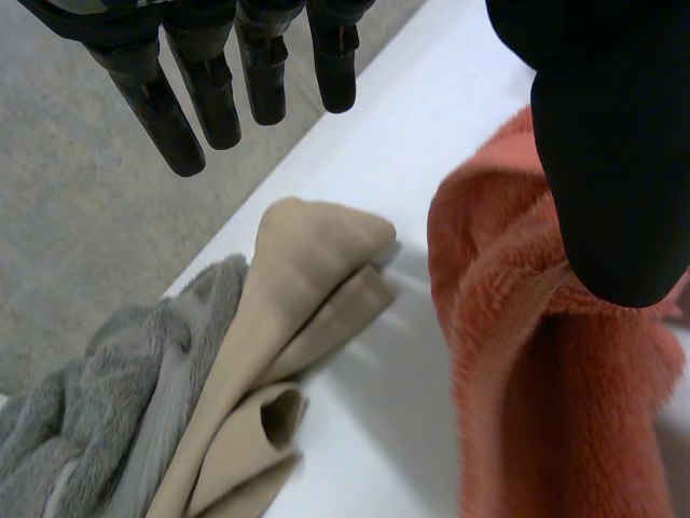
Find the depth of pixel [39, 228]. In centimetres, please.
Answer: 52.0 centimetres
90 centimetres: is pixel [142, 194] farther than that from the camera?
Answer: no
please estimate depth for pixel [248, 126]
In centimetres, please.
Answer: 60.3 centimetres
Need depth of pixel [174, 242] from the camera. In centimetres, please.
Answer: 60.2 centimetres
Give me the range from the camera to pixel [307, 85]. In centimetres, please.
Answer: 62.3 centimetres
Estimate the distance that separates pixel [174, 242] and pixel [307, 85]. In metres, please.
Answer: 0.300 metres
